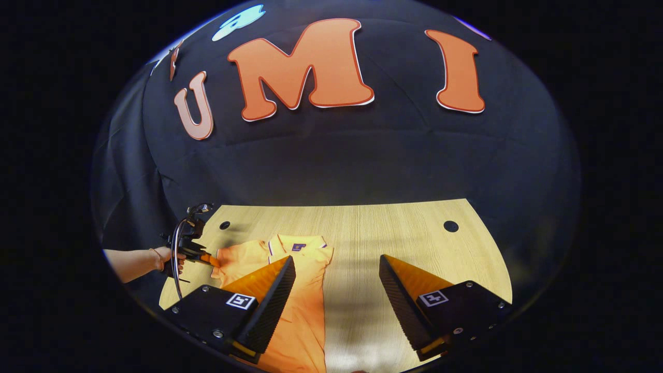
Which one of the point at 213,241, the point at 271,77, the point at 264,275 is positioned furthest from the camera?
the point at 213,241

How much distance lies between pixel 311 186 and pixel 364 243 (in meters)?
0.265

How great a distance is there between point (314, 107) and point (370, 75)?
0.156 meters

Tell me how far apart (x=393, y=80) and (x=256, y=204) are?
69.8cm

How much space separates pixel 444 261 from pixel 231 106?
2.480 ft

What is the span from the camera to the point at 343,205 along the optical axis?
1.996ft

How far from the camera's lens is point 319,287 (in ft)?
1.069

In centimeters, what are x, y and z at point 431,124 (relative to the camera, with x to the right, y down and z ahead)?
(24.4, -18.6, 33.0)

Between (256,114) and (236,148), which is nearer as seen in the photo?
(256,114)

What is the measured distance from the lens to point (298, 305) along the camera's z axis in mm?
276

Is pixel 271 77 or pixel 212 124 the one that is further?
pixel 212 124

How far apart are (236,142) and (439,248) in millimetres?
701

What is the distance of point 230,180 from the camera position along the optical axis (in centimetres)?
57.4

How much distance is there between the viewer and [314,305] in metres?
0.278

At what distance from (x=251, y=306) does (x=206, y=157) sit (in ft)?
2.162

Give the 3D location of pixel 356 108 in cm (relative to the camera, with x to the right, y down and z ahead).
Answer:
(5.5, -21.5, 33.7)

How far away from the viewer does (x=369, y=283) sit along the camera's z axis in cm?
32.5

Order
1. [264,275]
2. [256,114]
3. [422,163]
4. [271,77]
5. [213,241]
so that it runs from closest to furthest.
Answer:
[264,275] → [271,77] → [256,114] → [422,163] → [213,241]

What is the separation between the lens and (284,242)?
0.482m

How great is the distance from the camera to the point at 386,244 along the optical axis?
1.413 ft

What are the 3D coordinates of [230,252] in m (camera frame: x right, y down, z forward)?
(-0.333, 0.229, 0.437)

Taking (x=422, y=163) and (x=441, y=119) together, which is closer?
(x=441, y=119)

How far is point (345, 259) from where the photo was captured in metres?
0.407
